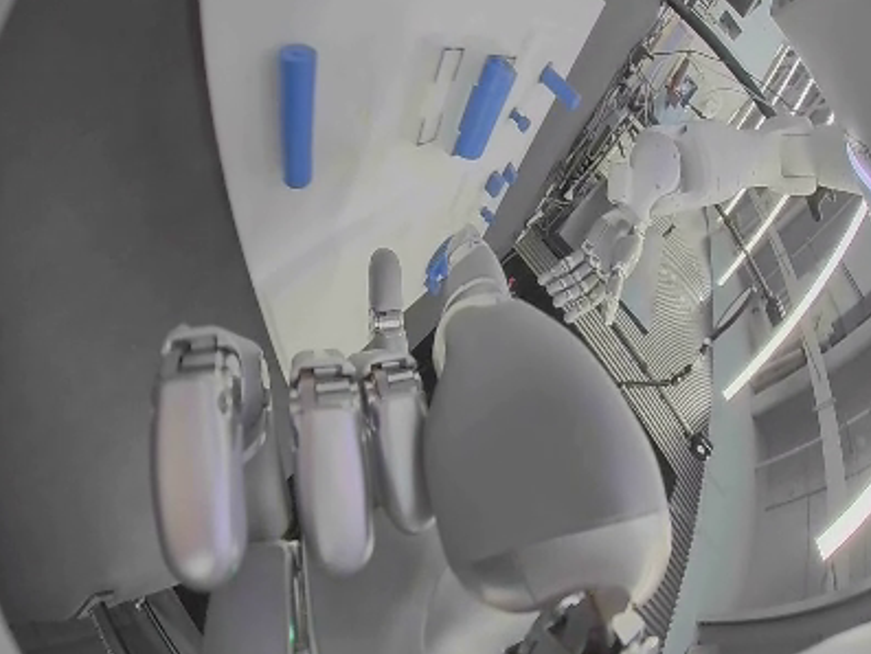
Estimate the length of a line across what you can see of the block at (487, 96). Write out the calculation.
Actual size ≈ 6.5 cm
Endpoints: (462, 156), (505, 58)
Size in pixels = sqrt((505 - 462)^2 + (156 - 58)^2) = 107 px
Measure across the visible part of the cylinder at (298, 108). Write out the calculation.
Actual size ≈ 5.0 cm
Endpoints: (298, 44), (298, 187)
Size in pixels = 187 - 44 = 143 px
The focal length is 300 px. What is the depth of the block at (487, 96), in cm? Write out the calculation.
Distance from the camera = focal length * actual size / size in pixels = 300 * 6.5 / 107 = 18.2 cm
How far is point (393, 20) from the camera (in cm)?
11.1
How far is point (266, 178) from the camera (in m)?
0.12
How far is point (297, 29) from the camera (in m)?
0.08
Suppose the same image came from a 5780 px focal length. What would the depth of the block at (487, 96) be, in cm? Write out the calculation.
Distance from the camera = focal length * actual size / size in pixels = 5780 * 6.5 / 107 = 351.1 cm
